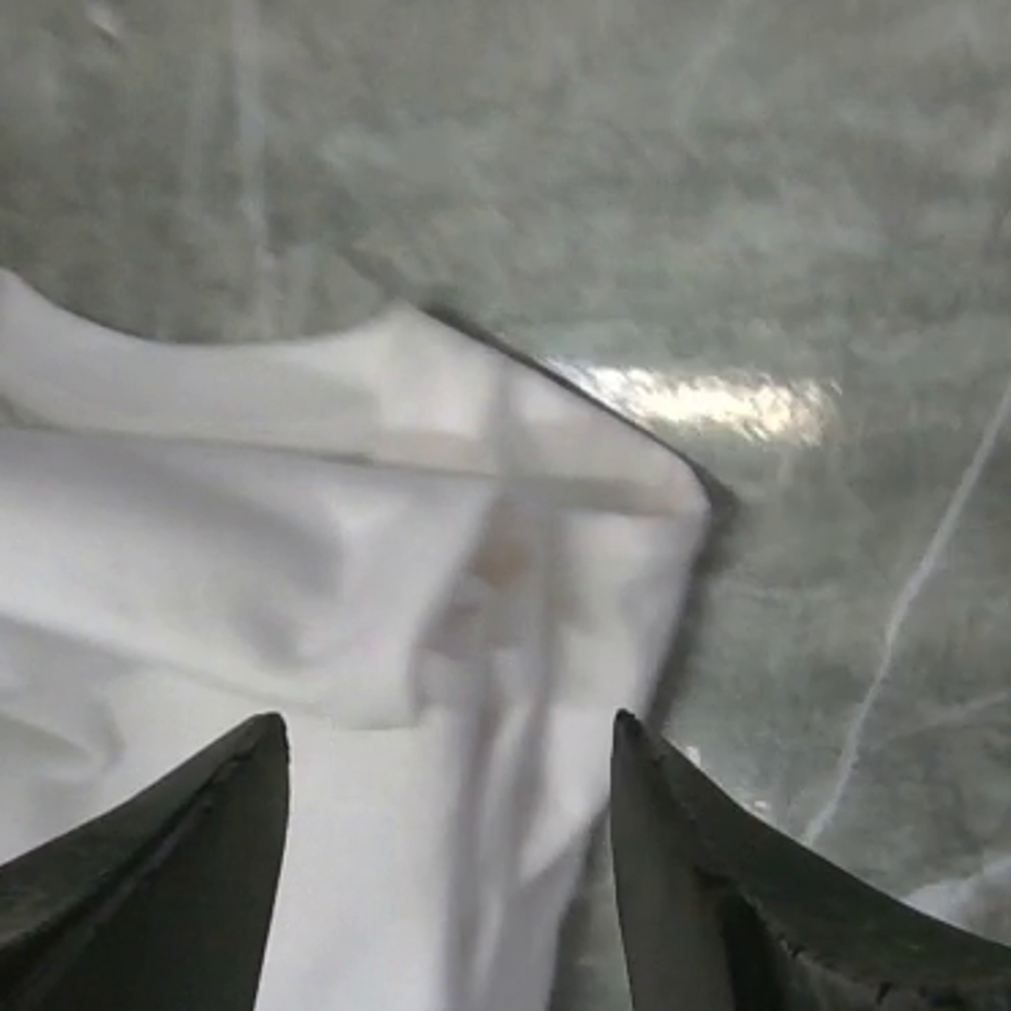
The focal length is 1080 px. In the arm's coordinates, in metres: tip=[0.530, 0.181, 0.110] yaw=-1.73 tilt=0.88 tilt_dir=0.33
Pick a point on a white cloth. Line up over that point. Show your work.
White cloth: pixel (64, 546)
Going straight down, the gripper lands at: (673, 650)
Gap right in the image ≈ -0.102 m
Gap up in the image ≈ 0.023 m
Image right, in the arm's axes = (cos(yaw), sin(yaw)) = (cos(-1.73), sin(-1.73)) = (-0.159, -0.987)
Image up, in the arm's axes = (-sin(yaw), cos(yaw)) = (0.987, -0.159)
Move = gap right * image right + gap up * image up = -0.102 * (-0.159, -0.987) + 0.023 * (0.987, -0.159) = (0.039, 0.097) m
Target = tip + move = (0.530, 0.181) + (0.039, 0.097) = (0.569, 0.278) m
Distance to move = sqrt(0.039^2 + 0.097^2) = 0.105 m
Already lined up (within 0.02 m)? 0.105 >= 0.02, so no
